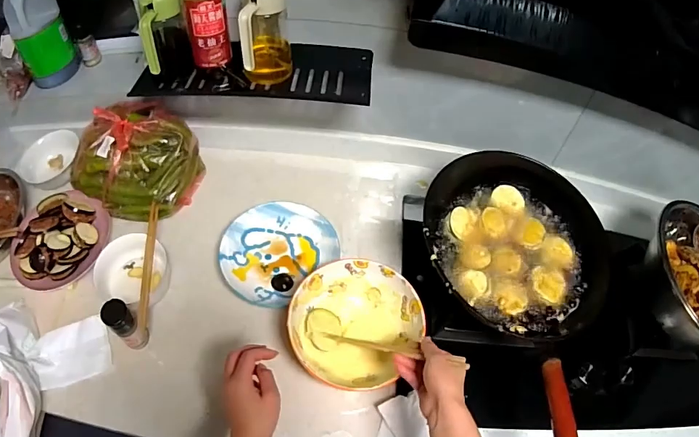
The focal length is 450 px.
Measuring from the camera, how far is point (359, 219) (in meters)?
0.840

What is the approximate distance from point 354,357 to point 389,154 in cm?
44.4

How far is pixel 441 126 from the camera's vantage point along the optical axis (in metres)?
0.830

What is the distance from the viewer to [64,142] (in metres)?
0.865

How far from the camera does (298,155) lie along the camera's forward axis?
90.7 cm

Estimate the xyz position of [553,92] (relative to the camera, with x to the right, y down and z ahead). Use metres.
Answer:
(0.386, -0.248, 0.760)

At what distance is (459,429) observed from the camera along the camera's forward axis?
43.9cm

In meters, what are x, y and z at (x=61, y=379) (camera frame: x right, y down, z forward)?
(-0.484, 0.260, 0.604)

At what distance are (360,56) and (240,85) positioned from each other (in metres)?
0.208

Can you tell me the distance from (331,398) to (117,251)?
0.460m

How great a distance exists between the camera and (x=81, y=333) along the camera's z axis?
0.657 m

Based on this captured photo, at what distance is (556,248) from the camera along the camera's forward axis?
716 mm

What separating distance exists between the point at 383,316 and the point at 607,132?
2.016 ft

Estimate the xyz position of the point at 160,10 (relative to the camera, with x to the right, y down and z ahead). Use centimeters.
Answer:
(-28.1, -34.2, 60.6)

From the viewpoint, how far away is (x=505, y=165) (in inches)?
28.39

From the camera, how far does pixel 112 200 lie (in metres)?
0.749

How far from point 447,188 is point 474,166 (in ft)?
0.207

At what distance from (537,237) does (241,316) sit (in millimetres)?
517
